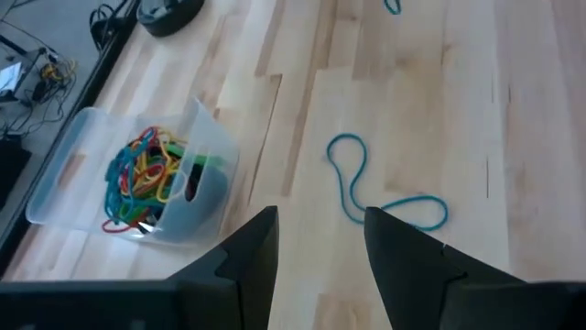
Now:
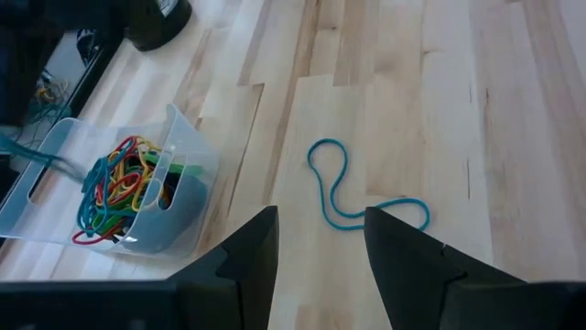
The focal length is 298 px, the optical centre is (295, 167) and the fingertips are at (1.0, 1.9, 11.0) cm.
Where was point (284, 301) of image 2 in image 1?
[304, 288]
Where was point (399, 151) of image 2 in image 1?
[418, 148]
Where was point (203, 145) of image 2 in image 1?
[222, 136]
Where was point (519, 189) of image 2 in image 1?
[538, 188]
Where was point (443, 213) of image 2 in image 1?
[461, 210]
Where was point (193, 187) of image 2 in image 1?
[215, 178]
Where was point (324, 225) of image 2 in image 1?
[344, 219]
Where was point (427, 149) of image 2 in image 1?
[447, 147]
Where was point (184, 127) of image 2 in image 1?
[206, 121]
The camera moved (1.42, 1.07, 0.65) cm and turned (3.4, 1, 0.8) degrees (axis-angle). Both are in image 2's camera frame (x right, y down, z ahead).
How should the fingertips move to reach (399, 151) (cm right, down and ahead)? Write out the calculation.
Match in image 1: (418, 148)
Lens distortion: small
Corrected for the turn = (418, 148) rotated by (-3.4, -1, -0.8) degrees = (412, 164)
Disparity in x = 412 - 399 = 13 px
Pixels from centre = 412 - 295 = 117 px
Depth = (focal length · move right - pixels from centre · move ahead) / disparity = (298 · 1.42 - 117 · 0.65) / 13 = (423.16 - 76.05) / 13 = 347.11 / 13 = 26.7 cm
Right of the camera = (x - centre x) · depth / focal length = (399 - 295) · 26.7 / 298 = 9.3 cm
Down from the camera = (y - centre y) · depth / focal length = (151 - 167) · 26.7 / 298 = -1.4 cm
From the fingertips = (right, down, depth) - fingertips = (9.3, -1.4, 26.7) - (1.0, 1.9, 11.0) = (8.3, -3.3, 15.7) cm
Between the fingers? no
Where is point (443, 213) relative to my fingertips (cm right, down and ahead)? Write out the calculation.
Match in image 1: (461, 210)
Lens distortion: small
Corrected for the turn = (461, 210) rotated by (-3.4, -1, -0.8) degrees = (457, 225)
Disparity in x = 457 - 443 = 14 px
Pixels from centre = 457 - 295 = 162 px
Depth = (focal length · move right - pixels from centre · move ahead) / disparity = (298 · 1.42 - 162 · 0.65) / 14 = (423.16 - 105.3) / 14 = 317.86 / 14 = 22.7 cm
Right of the camera = (x - centre x) · depth / focal length = (443 - 295) · 22.7 / 298 = 11.3 cm
Down from the camera = (y - centre y) · depth / focal length = (213 - 167) · 22.7 / 298 = 3.5 cm
From the fingertips = (right, down, depth) - fingertips = (11.3, 3.5, 22.7) - (1.0, 1.9, 11.0) = (10.3, 1.6, 11.7) cm
Between the fingers? no
